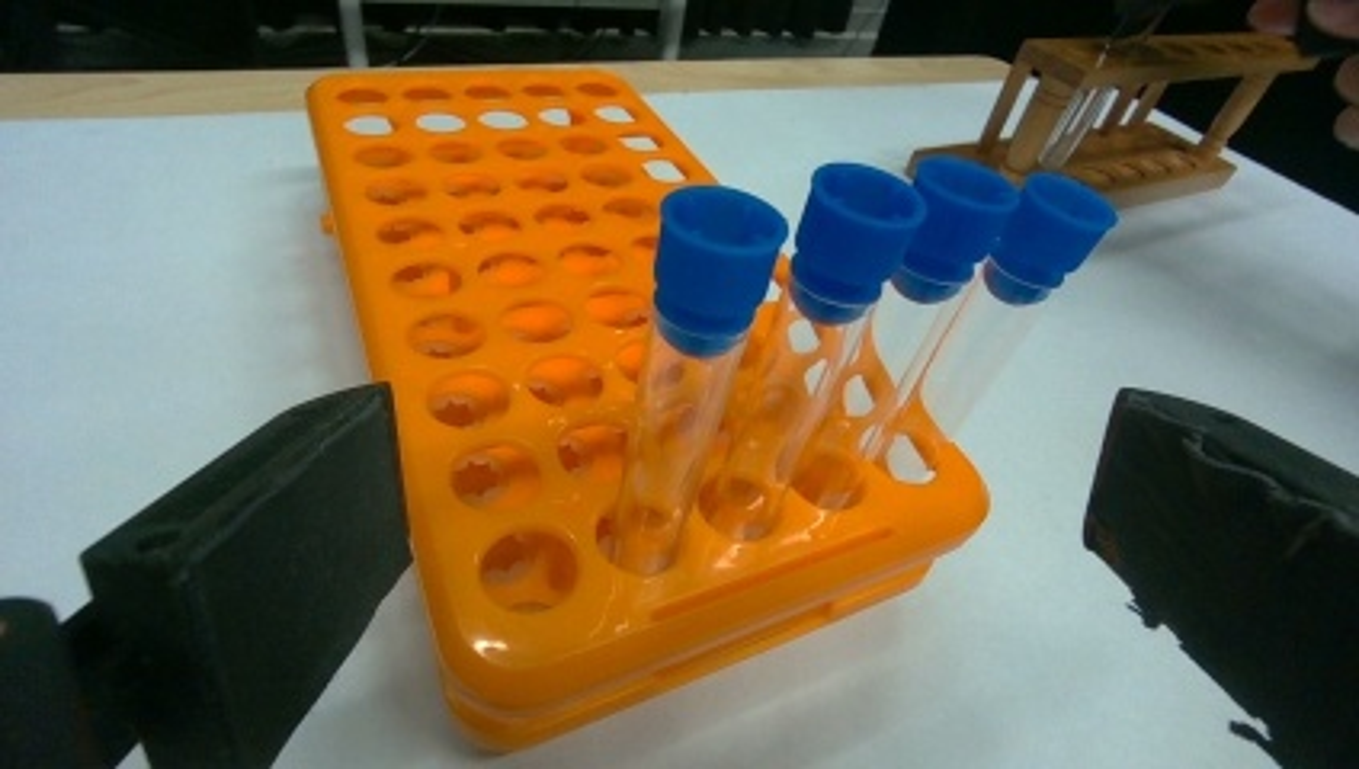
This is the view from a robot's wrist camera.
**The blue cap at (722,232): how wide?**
Around 1.4 cm across.

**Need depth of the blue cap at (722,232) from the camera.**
I'd estimate 9.1 cm.

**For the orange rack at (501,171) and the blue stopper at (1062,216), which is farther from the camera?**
It would be the orange rack.

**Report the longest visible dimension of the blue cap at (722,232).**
Somewhere around 2.2 cm.

